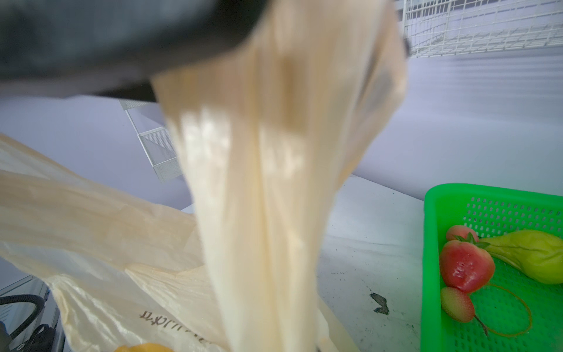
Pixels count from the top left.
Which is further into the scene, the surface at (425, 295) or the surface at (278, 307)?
the surface at (425, 295)
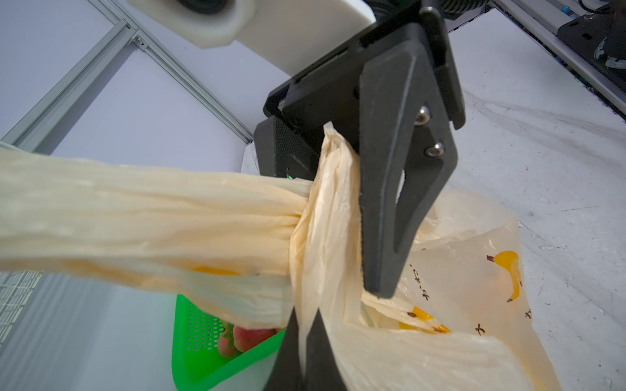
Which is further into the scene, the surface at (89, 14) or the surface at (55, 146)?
the surface at (89, 14)
